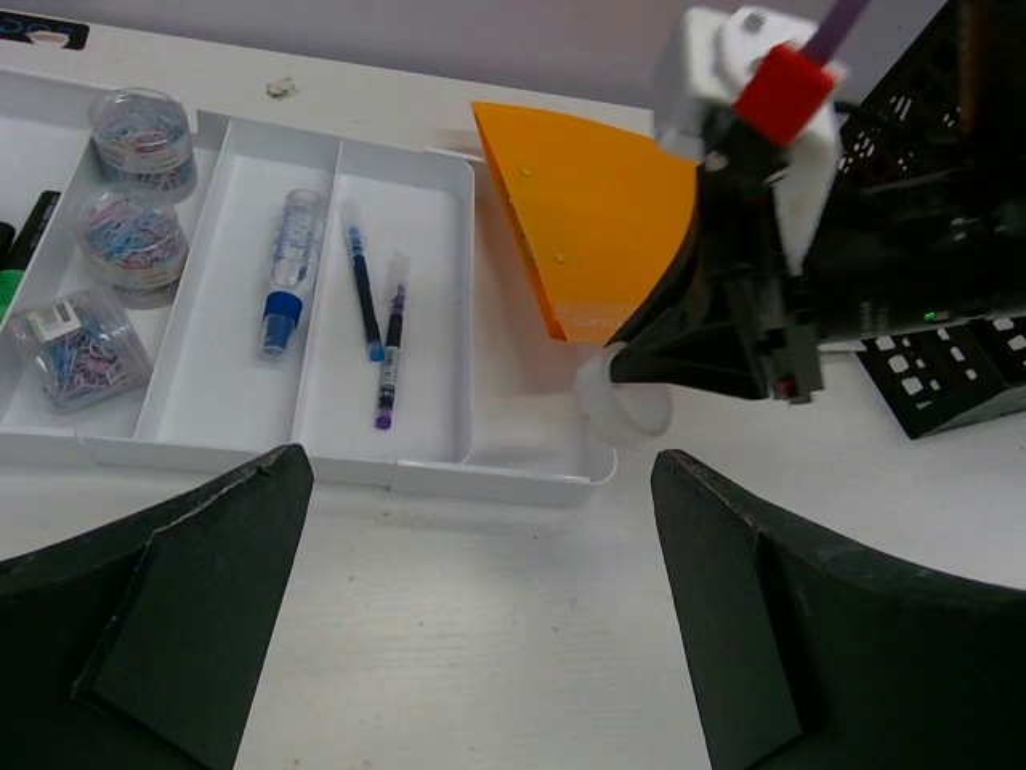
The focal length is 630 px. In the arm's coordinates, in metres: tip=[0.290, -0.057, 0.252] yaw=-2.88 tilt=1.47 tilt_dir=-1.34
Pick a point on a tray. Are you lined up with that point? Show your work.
Tray: at (432, 474)
Spot straight below the gripper: (374, 653)
Offset right in the image ≈ 0.019 m
Offset up in the image ≈ 0.092 m
Image right, in the arm's axes = (cos(yaw), sin(yaw)) = (cos(-2.88), sin(-2.88)) = (-0.966, -0.259)
Image up, in the arm's axes = (-sin(yaw), cos(yaw)) = (0.259, -0.966)
Move = offset right · image right + offset up · image up = 0.019 · (-0.966, -0.259) + 0.092 · (0.259, -0.966) = (0.005, -0.094) m
New position = tip + move = (0.290, -0.057) + (0.005, -0.094) = (0.295, -0.151) m
Distance to move = √(0.005² + (-0.094)²) = 0.094 m
Lined up (within 0.02 m)? 0.094 ≥ 0.02, so no
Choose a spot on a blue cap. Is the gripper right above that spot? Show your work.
Blue cap: at (282, 307)
Spot straight below the gripper: (374, 653)
Offset right in the image ≈ -0.085 m
Offset up in the image ≈ 0.194 m
Image right, in the arm's axes = (cos(yaw), sin(yaw)) = (cos(-2.88), sin(-2.88)) = (-0.966, -0.259)
Image up, in the arm's axes = (-sin(yaw), cos(yaw)) = (0.259, -0.966)
Move = offset right · image right + offset up · image up = -0.085 · (-0.966, -0.259) + 0.194 · (0.259, -0.966) = (0.132, -0.165) m
New position = tip + move = (0.290, -0.057) + (0.132, -0.165) = (0.422, -0.222) m
Distance to move = √(0.132² + (-0.165)²) = 0.211 m
Lined up (within 0.02 m)? 0.211 ≥ 0.02, so no
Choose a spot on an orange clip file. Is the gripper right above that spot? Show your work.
Orange clip file: at (593, 218)
Spot straight below the gripper: (374, 653)
Offset right in the image ≈ 0.125 m
Offset up in the image ≈ 0.308 m
Image right, in the arm's axes = (cos(yaw), sin(yaw)) = (cos(-2.88), sin(-2.88)) = (-0.966, -0.259)
Image up, in the arm's axes = (-sin(yaw), cos(yaw)) = (0.259, -0.966)
Move = offset right · image right + offset up · image up = 0.125 · (-0.966, -0.259) + 0.308 · (0.259, -0.966) = (-0.041, -0.330) m
New position = tip + move = (0.290, -0.057) + (-0.041, -0.330) = (0.249, -0.387) m
Distance to move = √((-0.041)² + (-0.330)²) = 0.333 m
Lined up (within 0.02 m)? 0.333 ≥ 0.02, so no
